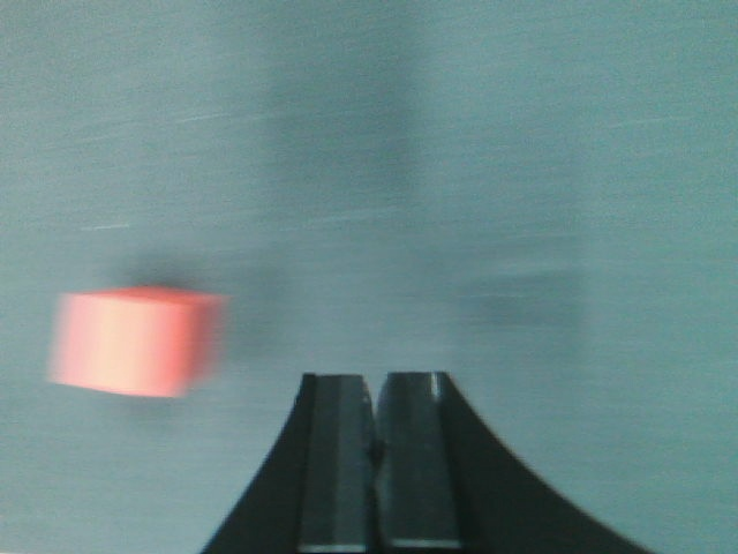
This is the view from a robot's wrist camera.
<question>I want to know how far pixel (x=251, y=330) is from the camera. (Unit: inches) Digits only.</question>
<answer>9.0</answer>
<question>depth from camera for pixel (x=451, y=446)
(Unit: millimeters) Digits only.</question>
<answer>89</answer>
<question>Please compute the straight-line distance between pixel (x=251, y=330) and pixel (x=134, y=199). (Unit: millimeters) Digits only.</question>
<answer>72</answer>
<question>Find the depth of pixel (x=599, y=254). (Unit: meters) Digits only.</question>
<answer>0.205</answer>
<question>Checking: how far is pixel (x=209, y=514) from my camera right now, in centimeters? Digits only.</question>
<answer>23.3</answer>
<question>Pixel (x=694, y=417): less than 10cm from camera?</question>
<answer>no</answer>
